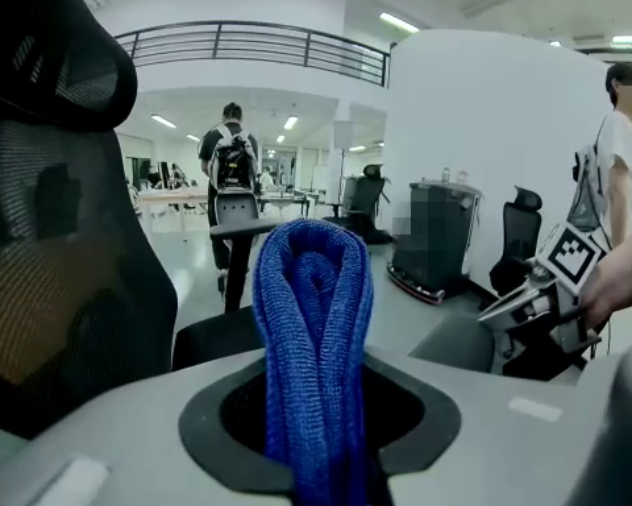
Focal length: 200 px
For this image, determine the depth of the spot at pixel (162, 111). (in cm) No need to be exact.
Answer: 310
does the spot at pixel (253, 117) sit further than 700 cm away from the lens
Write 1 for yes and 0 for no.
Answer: 0
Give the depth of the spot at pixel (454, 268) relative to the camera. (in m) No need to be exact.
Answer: 1.60
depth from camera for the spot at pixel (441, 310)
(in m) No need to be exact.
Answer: 1.57
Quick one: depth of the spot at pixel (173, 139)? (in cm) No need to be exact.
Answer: 504
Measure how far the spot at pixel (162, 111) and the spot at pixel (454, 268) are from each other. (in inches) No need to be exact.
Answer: 229
